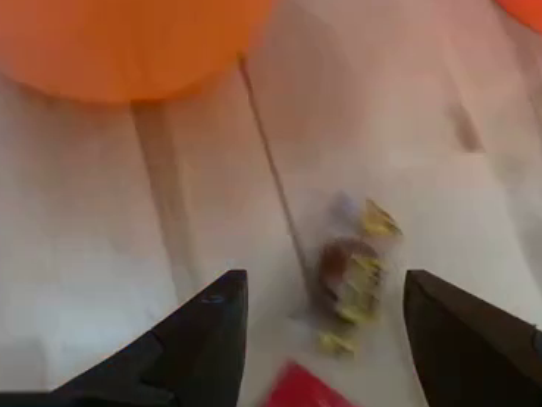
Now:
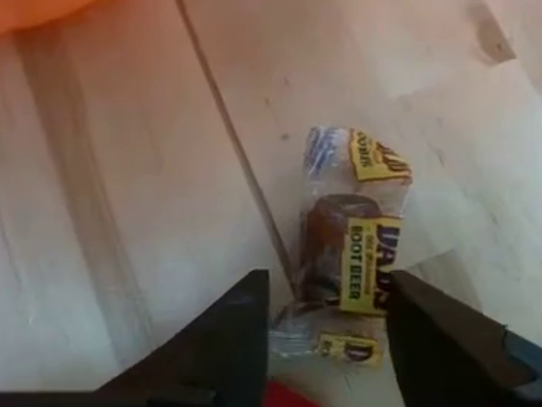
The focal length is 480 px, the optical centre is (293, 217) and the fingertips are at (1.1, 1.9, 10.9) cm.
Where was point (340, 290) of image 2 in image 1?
[341, 304]
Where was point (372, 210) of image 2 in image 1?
[370, 252]
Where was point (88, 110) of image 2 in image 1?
[180, 163]
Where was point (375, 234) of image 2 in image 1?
[369, 268]
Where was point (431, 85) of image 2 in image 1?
[419, 164]
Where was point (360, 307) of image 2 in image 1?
[354, 317]
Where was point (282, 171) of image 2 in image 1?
[311, 214]
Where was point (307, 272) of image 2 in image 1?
[324, 290]
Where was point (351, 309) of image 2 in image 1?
[348, 318]
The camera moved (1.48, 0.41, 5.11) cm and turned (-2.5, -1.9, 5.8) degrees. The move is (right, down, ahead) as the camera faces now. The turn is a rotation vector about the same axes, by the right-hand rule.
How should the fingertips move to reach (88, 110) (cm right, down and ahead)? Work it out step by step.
Same point in image 1: (180, 163)
Lens distortion: small
Corrected for the turn = (180, 163) rotated by (2.5, 1.9, -5.8) degrees = (190, 153)
Shift in x = 190 - 88 = 102 px
Pixels from centre = 190 - 293 = -103 px
Depth = (focal length × move right - pixels from centre × move ahead) / shift = (480 × 1.48 - (-103) × 5.11) / 102 = (710.4 - (-526.33)) / 102 = 1236.73 / 102 = 12.1 cm
Right of the camera = (x - centre x) × depth / focal length = (88 - 293) × 12.1 / 480 = -5.2 cm
Down from the camera = (y - centre y) × depth / focal length = (110 - 217) × 12.1 / 480 = -2.7 cm
From the fingertips = (right, down, depth) - fingertips = (-5.2, -2.7, 12.1) - (1.1, 1.9, 10.9) = (-6.3, -4.6, 1.2) cm
Between the fingers? no
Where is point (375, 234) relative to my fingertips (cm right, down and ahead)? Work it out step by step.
Same point in image 1: (369, 268)
Lens distortion: small, but the parallax is too slight for a reliable depth
Depth by eye ≈ 10.2 cm
Right of the camera = (x - centre x) × depth / focal length = (375 - 293) × 10.2 / 480 = 1.7 cm
Down from the camera = (y - centre y) × depth / focal length = (234 - 217) × 10.2 / 480 = 0.4 cm
From the fingertips = (right, down, depth) - fingertips = (1.7, 0.4, 10.2) - (1.1, 1.9, 10.9) = (0.6, -1.5, -0.7) cm
Between the fingers? maybe
